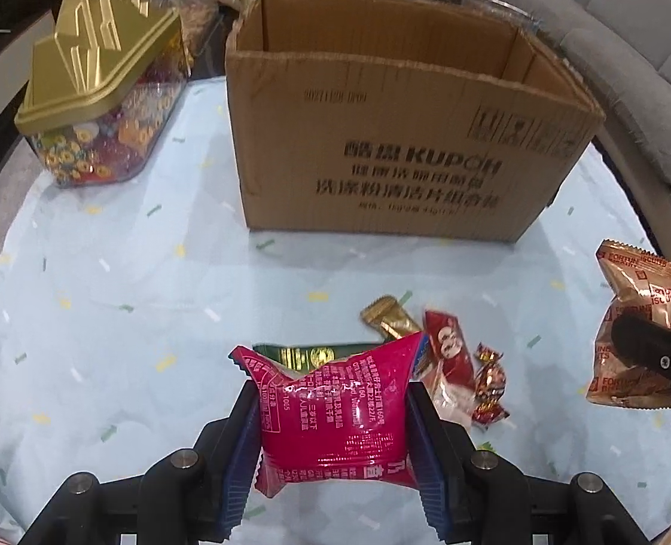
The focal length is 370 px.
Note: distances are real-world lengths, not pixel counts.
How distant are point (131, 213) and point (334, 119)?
0.678 ft

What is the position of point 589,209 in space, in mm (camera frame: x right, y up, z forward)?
(289, 77, 342)

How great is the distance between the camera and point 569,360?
0.25 meters

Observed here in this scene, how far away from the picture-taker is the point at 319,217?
0.27m

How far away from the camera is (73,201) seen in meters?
0.29

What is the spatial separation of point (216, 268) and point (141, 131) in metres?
0.17

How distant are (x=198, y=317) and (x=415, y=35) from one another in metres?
0.29

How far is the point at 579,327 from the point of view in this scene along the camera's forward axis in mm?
263

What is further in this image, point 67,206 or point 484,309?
point 67,206

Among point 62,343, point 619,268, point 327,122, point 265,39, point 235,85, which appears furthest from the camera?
point 265,39

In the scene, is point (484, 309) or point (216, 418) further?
point (484, 309)

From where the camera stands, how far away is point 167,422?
0.21 metres

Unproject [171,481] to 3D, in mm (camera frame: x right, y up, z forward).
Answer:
(-34, -42, 61)

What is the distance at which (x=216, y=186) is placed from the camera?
0.31 metres

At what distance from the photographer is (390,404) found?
10.1 cm

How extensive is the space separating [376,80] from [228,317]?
7.04 inches

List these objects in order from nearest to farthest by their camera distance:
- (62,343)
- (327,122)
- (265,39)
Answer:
(327,122)
(62,343)
(265,39)

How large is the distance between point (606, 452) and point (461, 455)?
0.25 meters

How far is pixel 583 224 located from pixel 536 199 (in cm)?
14.0

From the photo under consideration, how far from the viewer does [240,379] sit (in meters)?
0.23

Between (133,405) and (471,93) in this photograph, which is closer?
(471,93)

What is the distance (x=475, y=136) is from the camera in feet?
0.66

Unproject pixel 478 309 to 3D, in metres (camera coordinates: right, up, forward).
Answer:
(0.110, -0.027, 0.266)
